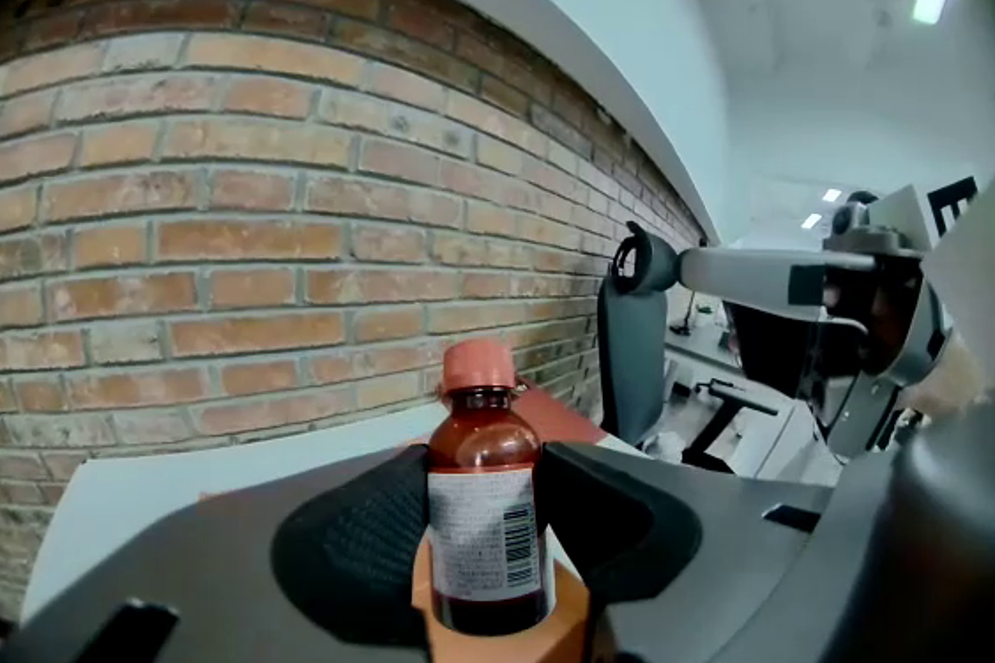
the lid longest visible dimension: 2.5 centimeters
